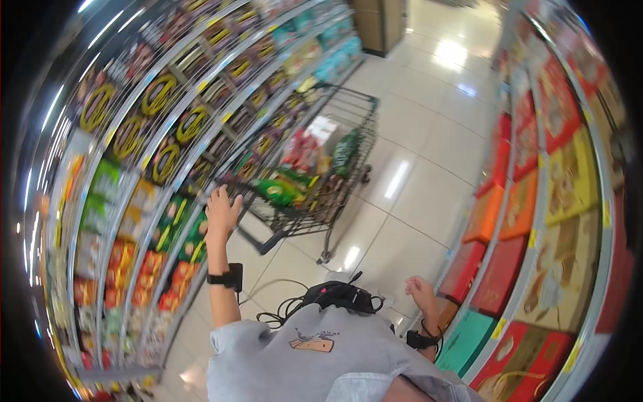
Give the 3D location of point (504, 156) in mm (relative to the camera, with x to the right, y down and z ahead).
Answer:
(1324, -346, 1080)

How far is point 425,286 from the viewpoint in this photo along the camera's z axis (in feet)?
1.686

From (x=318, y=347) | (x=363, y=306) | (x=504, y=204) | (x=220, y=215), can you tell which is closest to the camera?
(x=318, y=347)

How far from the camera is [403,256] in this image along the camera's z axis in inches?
63.46

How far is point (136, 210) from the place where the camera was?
93.7 centimetres

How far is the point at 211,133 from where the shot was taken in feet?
3.918

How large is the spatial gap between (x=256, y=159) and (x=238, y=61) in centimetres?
79.1

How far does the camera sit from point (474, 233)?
1.039 meters

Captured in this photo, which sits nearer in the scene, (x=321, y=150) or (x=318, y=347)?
(x=318, y=347)

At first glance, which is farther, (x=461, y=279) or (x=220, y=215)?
(x=461, y=279)

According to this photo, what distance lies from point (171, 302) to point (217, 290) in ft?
6.234

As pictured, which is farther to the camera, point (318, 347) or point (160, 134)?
point (160, 134)

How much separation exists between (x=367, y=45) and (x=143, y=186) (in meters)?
2.700

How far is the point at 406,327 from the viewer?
1284 mm

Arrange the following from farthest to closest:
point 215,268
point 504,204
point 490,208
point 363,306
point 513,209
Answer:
point 490,208
point 504,204
point 513,209
point 363,306
point 215,268

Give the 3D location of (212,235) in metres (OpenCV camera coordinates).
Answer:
(-0.244, 0.070, 0.394)

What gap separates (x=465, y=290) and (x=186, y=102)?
1970 millimetres

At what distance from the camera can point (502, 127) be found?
1222 millimetres

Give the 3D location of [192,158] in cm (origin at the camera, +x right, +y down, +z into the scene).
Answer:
(-88.9, -30.1, 114.5)

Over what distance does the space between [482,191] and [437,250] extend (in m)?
0.598

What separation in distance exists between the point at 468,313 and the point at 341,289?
77.2cm

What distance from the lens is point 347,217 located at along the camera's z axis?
1542 millimetres

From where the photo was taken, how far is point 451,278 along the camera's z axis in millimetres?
1090
